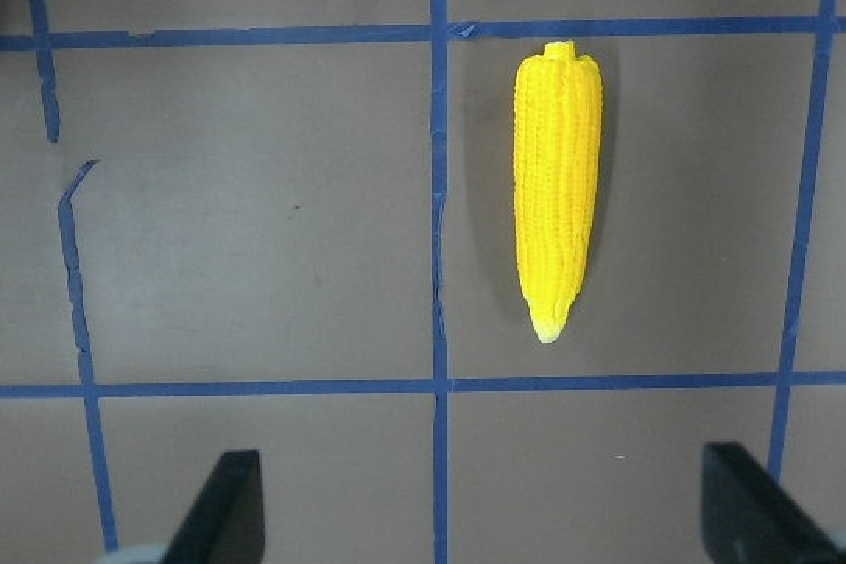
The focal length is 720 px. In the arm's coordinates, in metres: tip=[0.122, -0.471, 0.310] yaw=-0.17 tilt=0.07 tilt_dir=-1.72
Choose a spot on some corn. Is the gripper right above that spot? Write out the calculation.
Corn: at (556, 88)
Spot straight below the gripper: (445, 209)
Gap right in the picture ≈ 0.063 m
Gap up in the picture ≈ 0.077 m
Picture right, in the arm's axes = (cos(yaw), sin(yaw)) = (cos(-0.17), sin(-0.17)) = (0.986, -0.169)
Picture up, in the arm's axes = (-sin(yaw), cos(yaw)) = (0.169, 0.986)
Move = gap right * picture right + gap up * picture up = 0.063 * (0.986, -0.169) + 0.077 * (0.169, 0.986) = (0.075, 0.065) m
New position = tip + move = (0.122, -0.471) + (0.075, 0.065) = (0.197, -0.406) m
Distance to move = sqrt(0.075^2 + 0.065^2) = 0.099 m
Lined up (within 0.02 m)? 0.099 >= 0.02, so no
